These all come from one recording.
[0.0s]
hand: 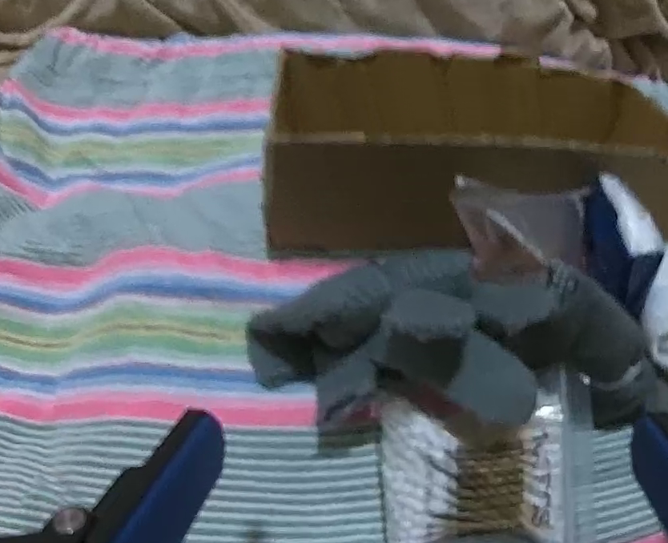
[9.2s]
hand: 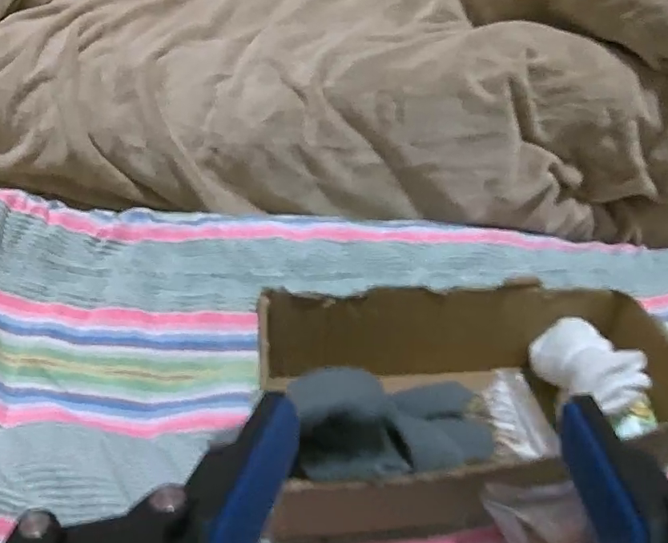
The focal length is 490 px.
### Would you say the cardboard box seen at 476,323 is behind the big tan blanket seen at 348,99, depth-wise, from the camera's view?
No

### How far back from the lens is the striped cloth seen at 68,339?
31.8cm

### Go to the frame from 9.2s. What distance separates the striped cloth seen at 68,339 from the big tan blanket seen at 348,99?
31.2cm

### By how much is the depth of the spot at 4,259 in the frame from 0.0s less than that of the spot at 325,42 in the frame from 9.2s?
22.1cm

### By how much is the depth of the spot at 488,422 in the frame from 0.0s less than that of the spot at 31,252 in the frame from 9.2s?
18.5cm

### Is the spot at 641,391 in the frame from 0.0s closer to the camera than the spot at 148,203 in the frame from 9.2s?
Yes

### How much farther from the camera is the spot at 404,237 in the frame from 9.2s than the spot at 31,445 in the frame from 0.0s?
21.5cm

